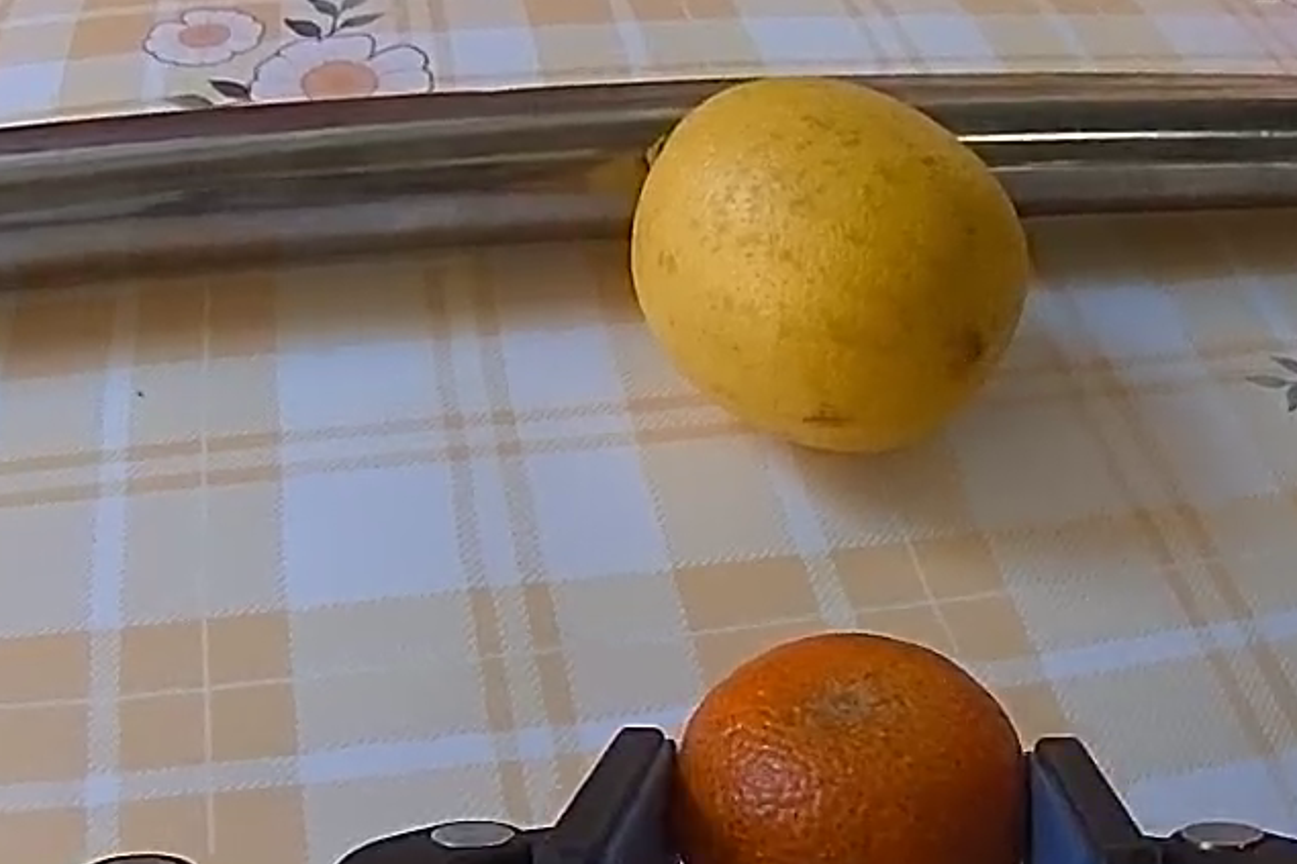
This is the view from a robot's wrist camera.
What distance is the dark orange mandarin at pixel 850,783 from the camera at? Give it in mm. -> 129
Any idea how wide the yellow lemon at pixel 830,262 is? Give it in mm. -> 61
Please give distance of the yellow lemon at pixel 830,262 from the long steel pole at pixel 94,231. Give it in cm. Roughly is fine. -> 13
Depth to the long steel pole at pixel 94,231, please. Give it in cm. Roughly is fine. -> 24
